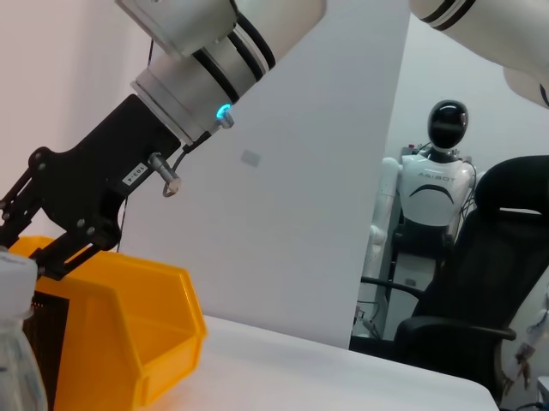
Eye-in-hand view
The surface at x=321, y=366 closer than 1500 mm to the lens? yes
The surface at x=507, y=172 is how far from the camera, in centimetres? 175.2 cm
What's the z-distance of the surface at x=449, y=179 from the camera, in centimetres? 215.5 cm
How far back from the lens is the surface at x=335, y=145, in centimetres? 80.0 cm
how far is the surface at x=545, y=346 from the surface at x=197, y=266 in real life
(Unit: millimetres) 2098 mm
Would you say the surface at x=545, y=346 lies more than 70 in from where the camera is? yes
